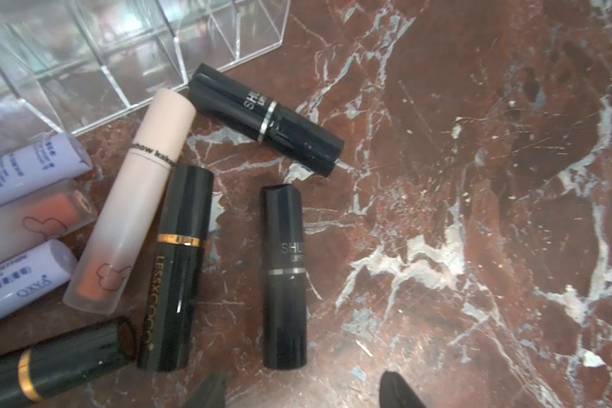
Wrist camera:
> The gripper should point straight at the black tube @ (222, 97). How far must it move in each in-plane direction in m? Answer in JSON. Use signs: + is right and up.
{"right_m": -0.036, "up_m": 0.078}
> How much does the wrist need to advance for the fingertips to be even with the black tube @ (222, 97) in m? Answer in JSON.
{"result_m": 0.079}
